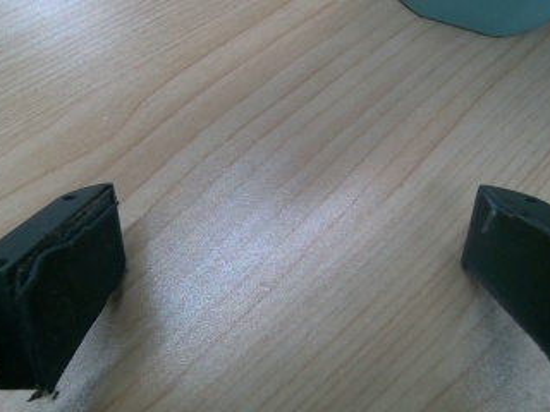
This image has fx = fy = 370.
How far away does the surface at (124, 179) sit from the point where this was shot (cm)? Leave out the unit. 10.6
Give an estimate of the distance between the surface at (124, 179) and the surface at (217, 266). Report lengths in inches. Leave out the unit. 1.5
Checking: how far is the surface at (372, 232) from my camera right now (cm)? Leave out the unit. 10.2
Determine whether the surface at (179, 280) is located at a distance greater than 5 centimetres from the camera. yes
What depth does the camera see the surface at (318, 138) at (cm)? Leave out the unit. 11.4
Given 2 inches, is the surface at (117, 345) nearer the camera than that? no
